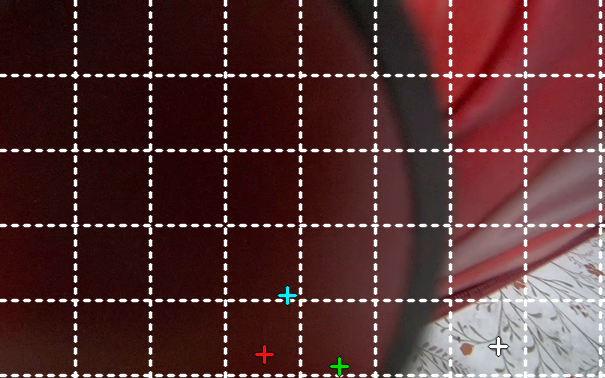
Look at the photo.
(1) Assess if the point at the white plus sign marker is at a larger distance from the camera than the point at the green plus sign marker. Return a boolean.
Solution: True
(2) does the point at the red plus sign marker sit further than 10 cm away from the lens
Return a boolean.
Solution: False
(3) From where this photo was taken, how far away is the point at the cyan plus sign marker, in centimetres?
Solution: Roughly 4.8 cm.
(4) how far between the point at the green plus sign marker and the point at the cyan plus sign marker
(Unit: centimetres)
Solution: Roughly 2.1 cm.
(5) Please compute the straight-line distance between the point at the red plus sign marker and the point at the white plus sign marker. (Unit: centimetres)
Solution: Roughly 22.1 cm.
